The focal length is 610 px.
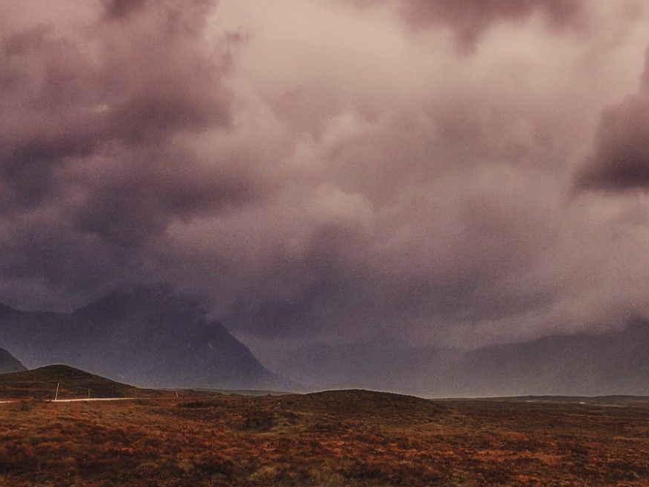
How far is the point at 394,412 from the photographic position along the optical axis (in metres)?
74.3

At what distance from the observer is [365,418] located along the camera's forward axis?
67.5m

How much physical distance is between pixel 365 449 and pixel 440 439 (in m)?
12.9

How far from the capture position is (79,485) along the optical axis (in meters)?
28.0

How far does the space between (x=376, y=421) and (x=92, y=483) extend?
41.6 meters

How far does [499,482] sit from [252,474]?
1255 cm

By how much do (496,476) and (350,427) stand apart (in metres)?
20.9

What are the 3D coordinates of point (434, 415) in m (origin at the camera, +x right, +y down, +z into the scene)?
(15.15, 22.80, 78.51)

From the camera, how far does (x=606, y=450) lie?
4600 centimetres

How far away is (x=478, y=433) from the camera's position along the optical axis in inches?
2276

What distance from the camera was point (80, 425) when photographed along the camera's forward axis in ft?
132

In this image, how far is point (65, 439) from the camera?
35.4 metres

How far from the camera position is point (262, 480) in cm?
3044

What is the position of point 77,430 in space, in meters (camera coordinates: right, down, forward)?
(-13.91, 11.15, 38.40)

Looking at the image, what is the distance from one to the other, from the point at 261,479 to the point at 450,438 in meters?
24.2

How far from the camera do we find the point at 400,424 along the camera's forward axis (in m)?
66.0

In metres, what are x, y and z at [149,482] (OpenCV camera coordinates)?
(-7.50, 11.03, 29.25)
